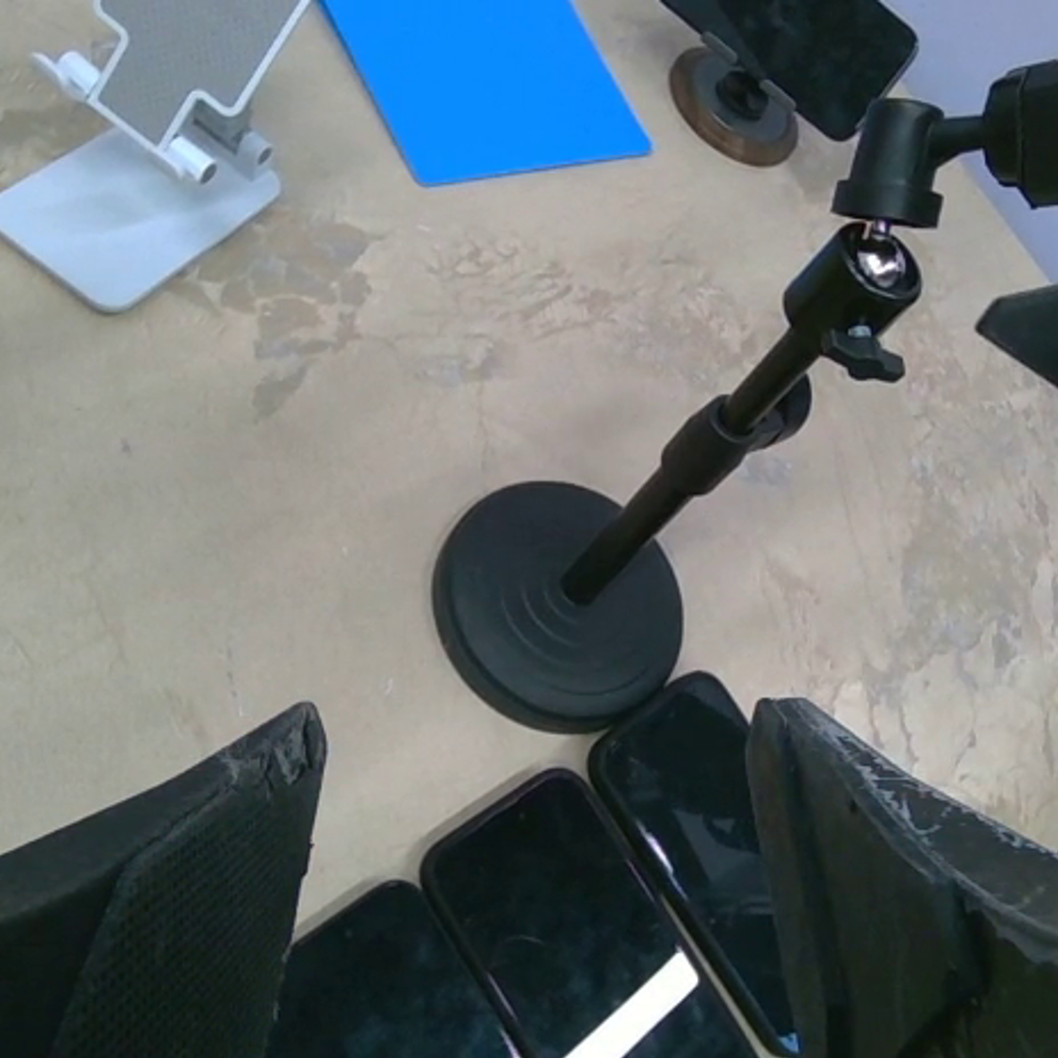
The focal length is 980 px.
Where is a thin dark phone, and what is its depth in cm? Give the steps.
Pixel: (616, 1013)
Edges: (510, 1022), (670, 921)
Size in pixels = sqrt((670 - 510)^2 + (1022 - 921)^2) = 189 px
Physical size: about 7.2 cm
Depth = focal length * physical size / size in pixels = 980 * 7.2 / 189 = 37.3 cm
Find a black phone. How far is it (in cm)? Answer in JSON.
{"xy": [388, 1027], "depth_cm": 32.4}
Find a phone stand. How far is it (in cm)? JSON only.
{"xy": [119, 215], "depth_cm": 40.4}
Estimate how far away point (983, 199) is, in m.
0.72
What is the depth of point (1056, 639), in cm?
56.2
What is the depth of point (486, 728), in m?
0.39
